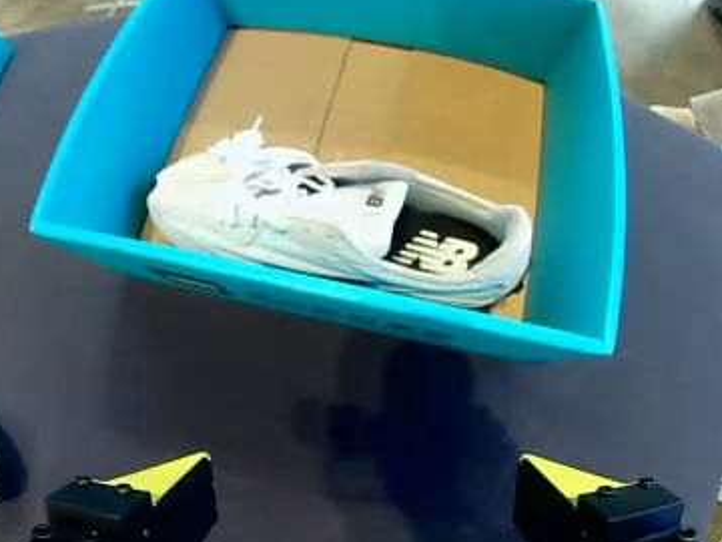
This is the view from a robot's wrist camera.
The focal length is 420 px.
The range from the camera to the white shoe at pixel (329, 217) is twenty-five centimetres.
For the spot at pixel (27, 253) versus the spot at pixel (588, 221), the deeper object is the spot at pixel (27, 253).
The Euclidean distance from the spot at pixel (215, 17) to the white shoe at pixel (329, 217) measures thirty centimetres.
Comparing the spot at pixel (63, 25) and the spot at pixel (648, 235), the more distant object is the spot at pixel (63, 25).
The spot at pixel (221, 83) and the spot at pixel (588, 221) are thirty-six centimetres apart.
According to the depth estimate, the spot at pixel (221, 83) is thirty-nine centimetres from the camera.
